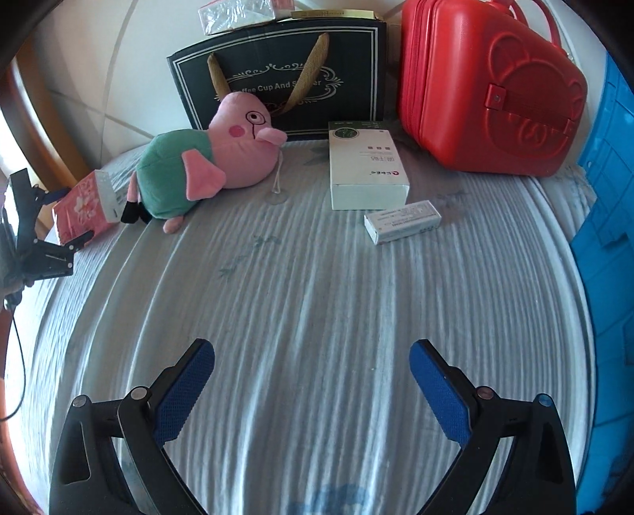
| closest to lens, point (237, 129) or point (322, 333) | point (322, 333) |
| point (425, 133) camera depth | 9.1 in |
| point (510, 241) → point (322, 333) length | 9.0 in |
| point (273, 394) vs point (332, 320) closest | point (273, 394) |
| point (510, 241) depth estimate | 8.0 in |
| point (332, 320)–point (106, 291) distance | 10.3 in |
